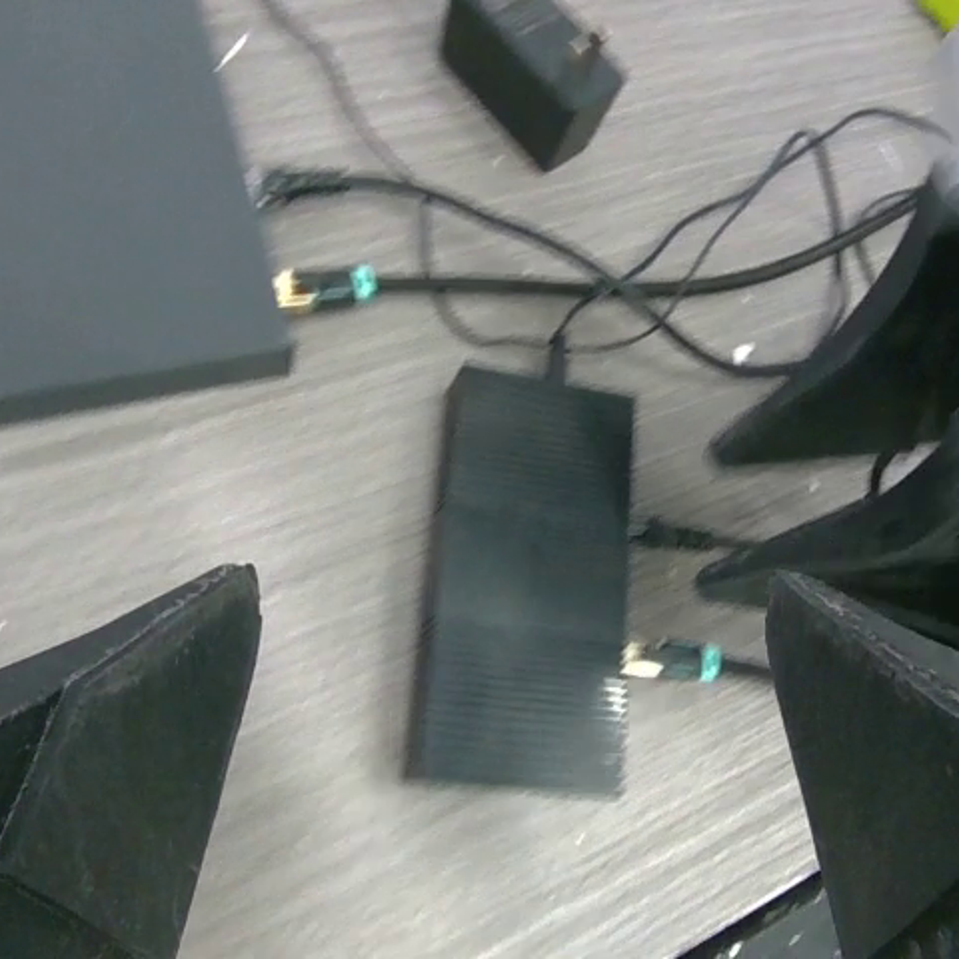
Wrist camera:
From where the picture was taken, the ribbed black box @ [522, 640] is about 27.5 cm away.
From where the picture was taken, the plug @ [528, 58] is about 32.5 cm away.
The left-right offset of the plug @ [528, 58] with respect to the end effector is 0.4 cm to the right.
